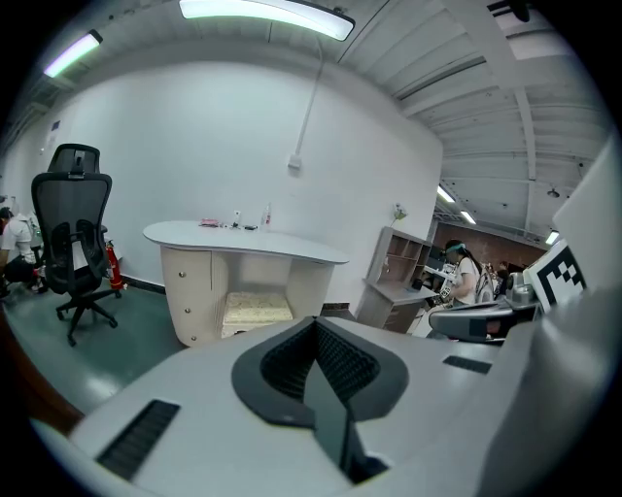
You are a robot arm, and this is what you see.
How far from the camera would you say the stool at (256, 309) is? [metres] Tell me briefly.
Estimated at 0.7 m.
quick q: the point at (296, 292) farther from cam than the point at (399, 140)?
No.
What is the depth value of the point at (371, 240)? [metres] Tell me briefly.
Maybe 1.4 m.
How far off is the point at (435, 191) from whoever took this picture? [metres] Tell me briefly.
Maybe 1.6 m.
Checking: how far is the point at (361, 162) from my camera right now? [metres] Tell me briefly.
Looks like 1.2 m.
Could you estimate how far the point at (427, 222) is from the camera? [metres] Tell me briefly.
About 1.7 m from the camera.
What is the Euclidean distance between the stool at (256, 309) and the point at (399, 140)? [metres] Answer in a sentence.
I get 2.0 m.
